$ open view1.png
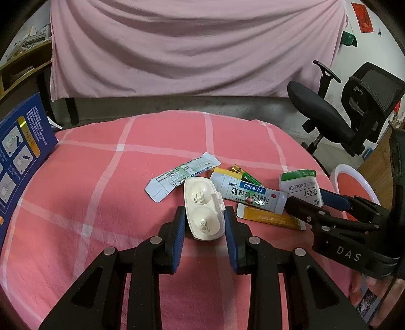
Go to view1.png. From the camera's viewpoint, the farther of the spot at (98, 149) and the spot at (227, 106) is the spot at (227, 106).
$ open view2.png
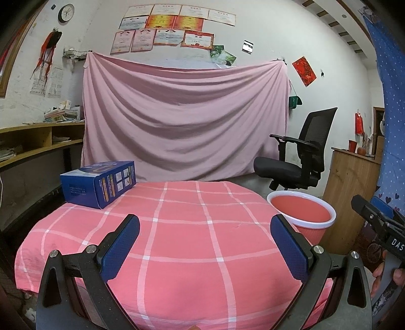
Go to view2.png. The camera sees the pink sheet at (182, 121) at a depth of one hundred fourteen centimetres.
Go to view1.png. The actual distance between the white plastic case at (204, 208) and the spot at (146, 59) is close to eighty-five centimetres.
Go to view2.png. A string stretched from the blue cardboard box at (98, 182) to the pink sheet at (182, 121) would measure ninety-six centimetres.
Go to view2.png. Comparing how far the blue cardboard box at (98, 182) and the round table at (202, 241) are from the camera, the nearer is the round table.
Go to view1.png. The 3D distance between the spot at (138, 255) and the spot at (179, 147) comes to thirteen centimetres.
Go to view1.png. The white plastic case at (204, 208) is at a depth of twelve centimetres.
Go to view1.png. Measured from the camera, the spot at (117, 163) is fourteen centimetres away.
